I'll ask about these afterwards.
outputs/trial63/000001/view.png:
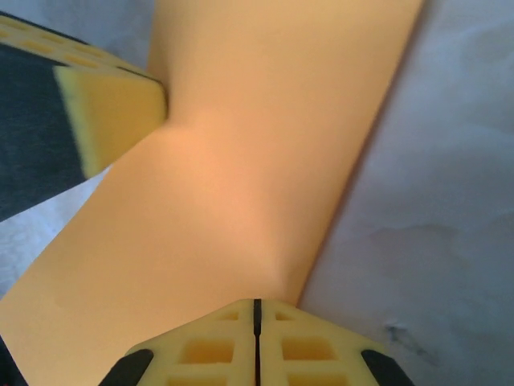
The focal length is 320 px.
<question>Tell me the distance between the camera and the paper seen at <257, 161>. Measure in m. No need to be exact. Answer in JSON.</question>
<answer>{"answer_m": 0.10}</answer>
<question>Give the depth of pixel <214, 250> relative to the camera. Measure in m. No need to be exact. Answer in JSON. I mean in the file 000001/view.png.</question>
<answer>{"answer_m": 0.11}</answer>
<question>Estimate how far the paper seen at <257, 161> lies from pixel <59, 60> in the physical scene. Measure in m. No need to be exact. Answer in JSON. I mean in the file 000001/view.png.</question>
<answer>{"answer_m": 0.06}</answer>
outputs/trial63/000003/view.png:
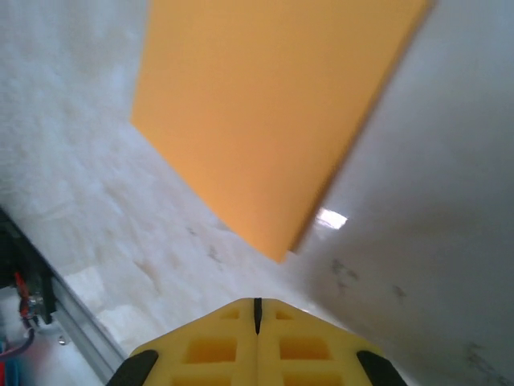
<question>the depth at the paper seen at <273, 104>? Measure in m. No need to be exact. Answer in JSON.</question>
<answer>{"answer_m": 0.09}</answer>
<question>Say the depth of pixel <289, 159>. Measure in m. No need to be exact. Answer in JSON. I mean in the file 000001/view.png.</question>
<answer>{"answer_m": 0.09}</answer>
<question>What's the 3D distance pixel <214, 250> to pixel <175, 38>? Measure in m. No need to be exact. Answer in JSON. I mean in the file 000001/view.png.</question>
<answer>{"answer_m": 0.08}</answer>
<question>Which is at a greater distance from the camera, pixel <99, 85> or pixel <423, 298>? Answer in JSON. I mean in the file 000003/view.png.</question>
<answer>{"answer": "pixel <99, 85>"}</answer>
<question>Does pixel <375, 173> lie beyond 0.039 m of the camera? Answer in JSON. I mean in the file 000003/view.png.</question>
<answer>{"answer": true}</answer>
